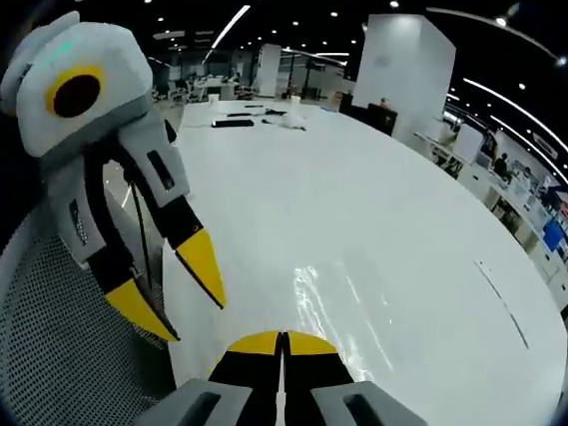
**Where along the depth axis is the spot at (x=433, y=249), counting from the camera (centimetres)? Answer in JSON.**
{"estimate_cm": 33.6}

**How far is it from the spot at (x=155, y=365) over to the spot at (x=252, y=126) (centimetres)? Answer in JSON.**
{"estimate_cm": 80.4}

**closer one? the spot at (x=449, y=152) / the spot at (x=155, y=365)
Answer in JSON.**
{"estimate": "spot at (x=155, y=365)"}

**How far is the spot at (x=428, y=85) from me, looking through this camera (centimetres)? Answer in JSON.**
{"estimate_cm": 186.2}

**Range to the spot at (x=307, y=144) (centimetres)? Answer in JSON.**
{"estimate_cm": 67.3}

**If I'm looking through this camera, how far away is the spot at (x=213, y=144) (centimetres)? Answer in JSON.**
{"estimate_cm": 57.5}

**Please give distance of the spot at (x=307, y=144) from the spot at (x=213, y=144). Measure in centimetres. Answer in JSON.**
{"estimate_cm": 30.4}

